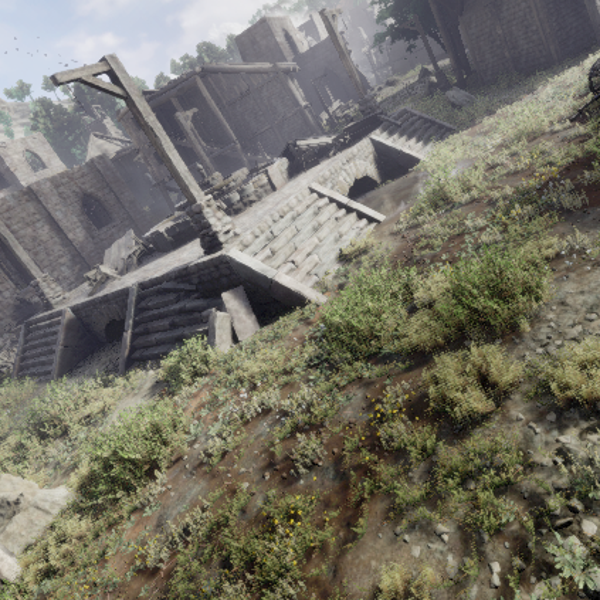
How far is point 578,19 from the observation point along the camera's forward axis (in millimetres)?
17407

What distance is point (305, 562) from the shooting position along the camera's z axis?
173 inches

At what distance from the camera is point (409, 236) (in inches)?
385

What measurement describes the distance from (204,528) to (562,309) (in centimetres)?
475

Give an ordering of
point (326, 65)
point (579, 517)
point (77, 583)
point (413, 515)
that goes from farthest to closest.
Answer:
point (326, 65)
point (77, 583)
point (413, 515)
point (579, 517)

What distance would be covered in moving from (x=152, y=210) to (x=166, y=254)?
104ft

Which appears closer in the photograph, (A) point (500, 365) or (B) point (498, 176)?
(A) point (500, 365)

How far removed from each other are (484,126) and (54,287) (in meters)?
16.7

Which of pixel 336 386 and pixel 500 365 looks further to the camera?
pixel 336 386

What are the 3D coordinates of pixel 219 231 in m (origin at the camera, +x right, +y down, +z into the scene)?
(-1.86, -1.66, 10.76)

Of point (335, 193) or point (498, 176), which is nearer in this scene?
point (498, 176)

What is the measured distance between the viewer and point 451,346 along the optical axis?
579cm

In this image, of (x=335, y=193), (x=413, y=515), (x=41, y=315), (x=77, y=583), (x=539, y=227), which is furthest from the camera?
(x=41, y=315)

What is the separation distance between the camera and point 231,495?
5772mm

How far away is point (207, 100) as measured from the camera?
102ft

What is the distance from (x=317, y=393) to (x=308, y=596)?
2.74 metres

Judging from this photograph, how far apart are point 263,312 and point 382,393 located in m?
5.06

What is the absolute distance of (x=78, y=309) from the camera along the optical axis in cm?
1511

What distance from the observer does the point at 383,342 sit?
256 inches

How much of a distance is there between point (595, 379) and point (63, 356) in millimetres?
15001

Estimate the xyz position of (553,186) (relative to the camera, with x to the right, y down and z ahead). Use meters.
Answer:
(4.86, -2.17, 8.07)

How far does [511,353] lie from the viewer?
201 inches

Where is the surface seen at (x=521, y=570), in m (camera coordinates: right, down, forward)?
(1.56, 1.87, 3.30)
